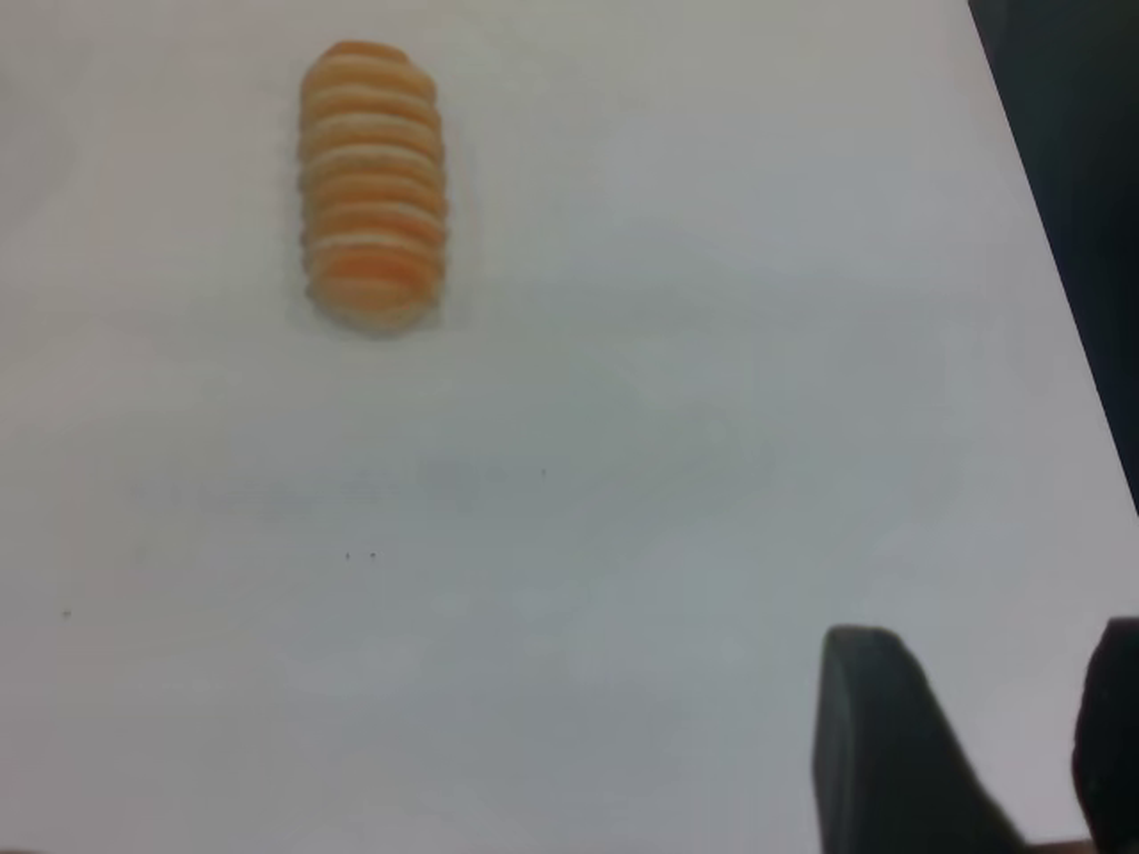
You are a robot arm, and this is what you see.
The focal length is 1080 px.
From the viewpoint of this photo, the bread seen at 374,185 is 46.6 centimetres away.
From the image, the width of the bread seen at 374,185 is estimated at 6.3 centimetres.
